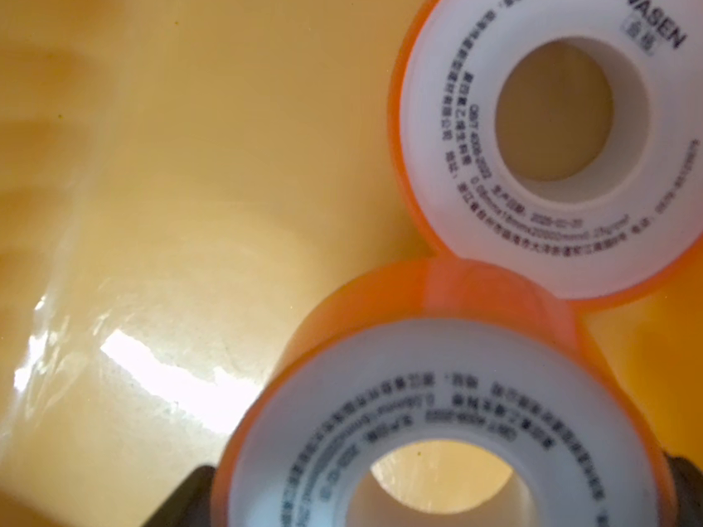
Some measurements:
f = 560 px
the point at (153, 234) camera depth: 14.9 cm
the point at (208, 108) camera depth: 13.9 cm
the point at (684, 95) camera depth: 10.1 cm
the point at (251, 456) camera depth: 8.0 cm
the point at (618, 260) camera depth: 11.2 cm
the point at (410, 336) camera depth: 7.3 cm
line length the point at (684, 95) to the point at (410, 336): 7.7 cm
